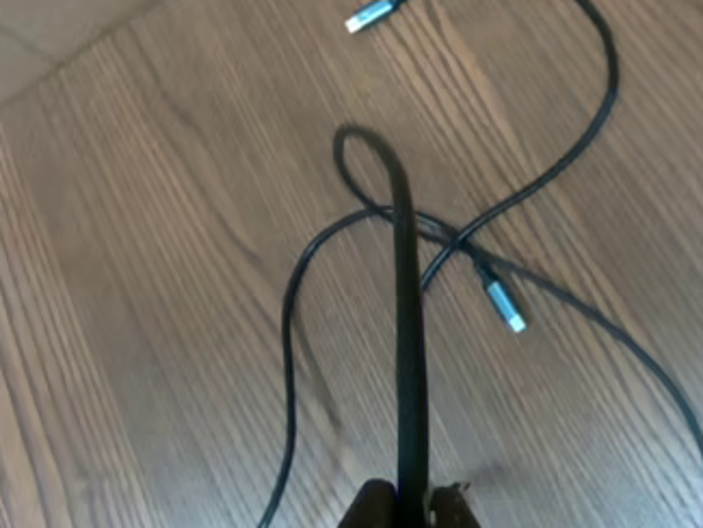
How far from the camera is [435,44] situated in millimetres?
403

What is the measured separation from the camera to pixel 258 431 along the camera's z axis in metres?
0.400

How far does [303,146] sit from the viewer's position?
41.9 cm

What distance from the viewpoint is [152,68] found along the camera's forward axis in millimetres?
462

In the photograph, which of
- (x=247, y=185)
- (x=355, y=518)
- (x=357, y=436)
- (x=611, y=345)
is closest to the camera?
(x=355, y=518)

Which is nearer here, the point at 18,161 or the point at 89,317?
the point at 89,317

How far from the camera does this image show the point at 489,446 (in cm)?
35.7

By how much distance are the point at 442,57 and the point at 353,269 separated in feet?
0.431

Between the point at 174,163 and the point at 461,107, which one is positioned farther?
the point at 174,163

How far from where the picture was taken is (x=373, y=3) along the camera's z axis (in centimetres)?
41.7

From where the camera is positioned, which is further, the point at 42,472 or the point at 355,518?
the point at 42,472

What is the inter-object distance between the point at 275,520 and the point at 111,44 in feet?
1.044

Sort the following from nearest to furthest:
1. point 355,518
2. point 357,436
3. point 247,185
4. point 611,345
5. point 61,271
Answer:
point 355,518 → point 611,345 → point 357,436 → point 247,185 → point 61,271

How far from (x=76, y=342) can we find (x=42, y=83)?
17.7 centimetres

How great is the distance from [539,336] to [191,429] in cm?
20.5

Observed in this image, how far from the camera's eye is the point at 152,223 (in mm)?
444

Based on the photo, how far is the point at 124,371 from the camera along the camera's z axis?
434mm

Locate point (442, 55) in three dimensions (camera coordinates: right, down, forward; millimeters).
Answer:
(52, -119, 400)

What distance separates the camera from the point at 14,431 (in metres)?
0.452

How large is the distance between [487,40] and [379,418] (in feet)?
0.720

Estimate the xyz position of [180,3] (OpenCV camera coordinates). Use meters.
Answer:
(-0.108, -0.167, 0.464)

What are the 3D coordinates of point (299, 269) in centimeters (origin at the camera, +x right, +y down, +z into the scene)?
(-2.8, 0.3, 40.5)

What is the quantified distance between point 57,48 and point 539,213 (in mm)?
328
